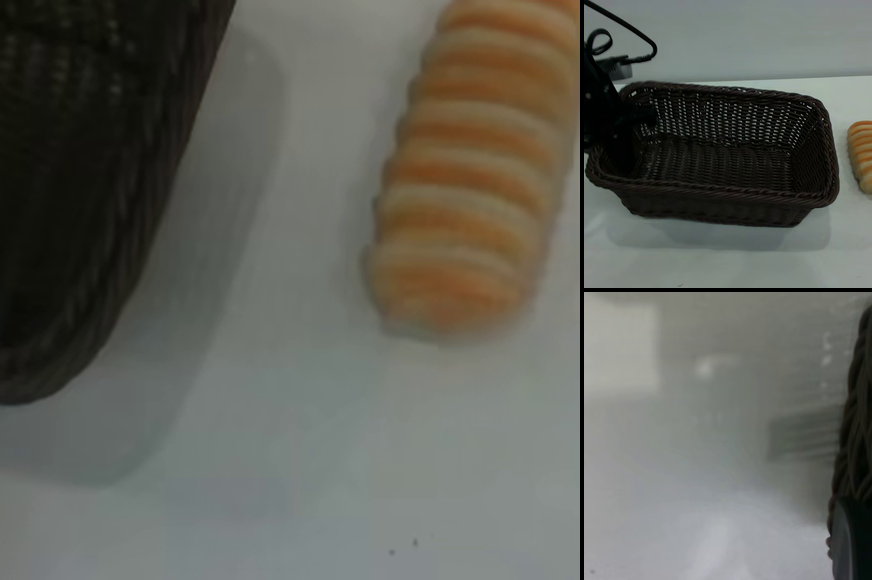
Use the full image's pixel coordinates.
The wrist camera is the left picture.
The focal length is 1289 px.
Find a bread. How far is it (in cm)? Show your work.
Location: (483, 149)
Edges: (396, 130), (568, 173)
Size in pixels = √((568 - 396)² + (173 - 130)²) = 177 px
True size ≈ 6.3 cm
Depth = focal length · true size / size in pixels = 1289 · 6.3 / 177 = 45.9 cm
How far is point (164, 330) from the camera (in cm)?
47.8
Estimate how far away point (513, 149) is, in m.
0.451
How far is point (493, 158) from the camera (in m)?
0.449
